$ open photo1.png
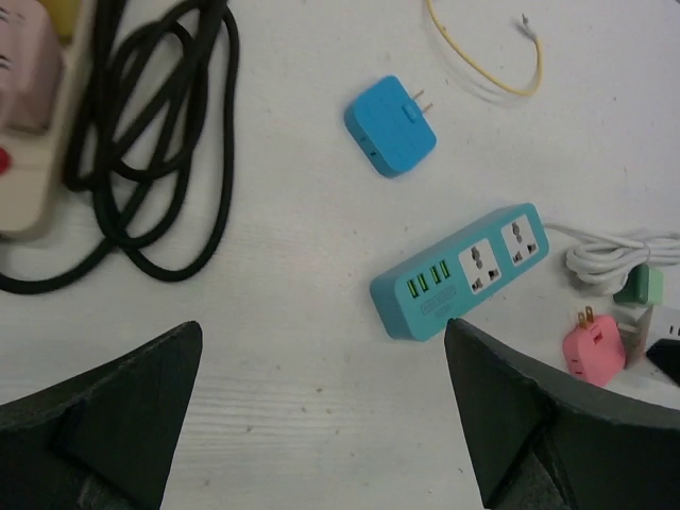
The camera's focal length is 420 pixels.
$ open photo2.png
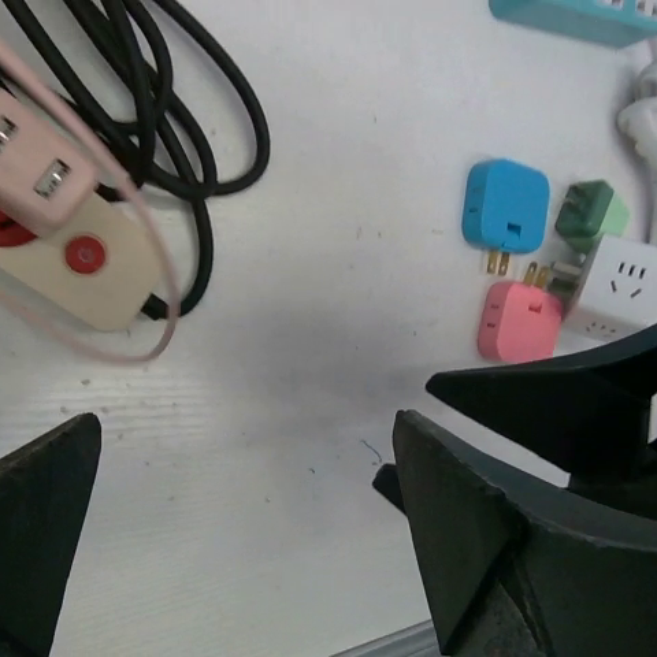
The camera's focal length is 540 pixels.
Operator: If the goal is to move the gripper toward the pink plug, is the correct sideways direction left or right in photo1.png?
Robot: right
